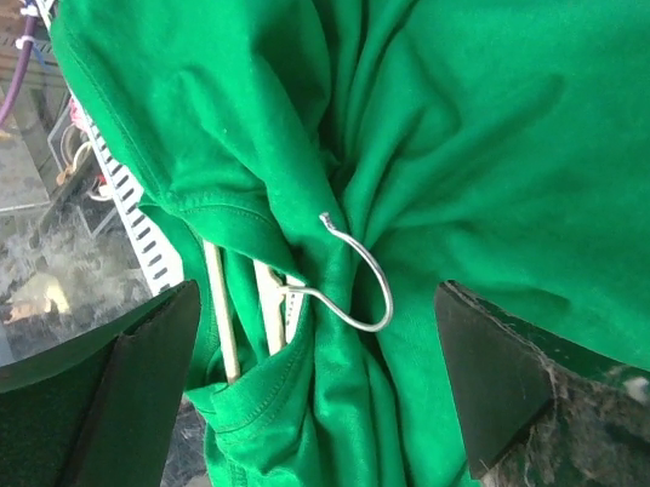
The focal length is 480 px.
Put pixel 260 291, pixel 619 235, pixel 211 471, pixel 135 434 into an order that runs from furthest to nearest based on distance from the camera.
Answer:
pixel 211 471 > pixel 260 291 > pixel 619 235 > pixel 135 434

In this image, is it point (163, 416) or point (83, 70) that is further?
point (83, 70)

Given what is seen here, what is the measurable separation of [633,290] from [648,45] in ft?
0.280

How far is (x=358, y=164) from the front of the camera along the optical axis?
214mm

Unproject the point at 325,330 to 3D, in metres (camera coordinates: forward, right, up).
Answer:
(0.228, 0.000, -0.041)

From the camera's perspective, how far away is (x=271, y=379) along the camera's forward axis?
0.750ft

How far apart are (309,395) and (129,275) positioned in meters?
0.199

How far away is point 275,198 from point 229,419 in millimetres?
116

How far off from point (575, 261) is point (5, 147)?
49.9 centimetres

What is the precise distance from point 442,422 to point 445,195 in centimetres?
10.3

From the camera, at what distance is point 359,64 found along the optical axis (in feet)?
0.702

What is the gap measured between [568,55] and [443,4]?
0.184 ft

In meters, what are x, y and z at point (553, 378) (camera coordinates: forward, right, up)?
(0.076, 0.037, -0.022)

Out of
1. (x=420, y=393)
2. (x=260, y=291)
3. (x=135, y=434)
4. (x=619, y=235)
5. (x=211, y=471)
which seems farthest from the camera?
(x=211, y=471)

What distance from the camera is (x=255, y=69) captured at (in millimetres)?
187

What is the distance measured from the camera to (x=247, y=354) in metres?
0.289

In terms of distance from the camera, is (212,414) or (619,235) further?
(212,414)

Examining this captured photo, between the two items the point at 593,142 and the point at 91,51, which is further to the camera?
the point at 91,51

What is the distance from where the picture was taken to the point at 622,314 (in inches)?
6.89

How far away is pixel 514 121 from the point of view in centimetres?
19.0

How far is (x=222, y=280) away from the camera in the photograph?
0.290 metres

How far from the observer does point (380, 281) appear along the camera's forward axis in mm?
211

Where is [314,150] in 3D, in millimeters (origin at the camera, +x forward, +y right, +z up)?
(211, -5, 41)
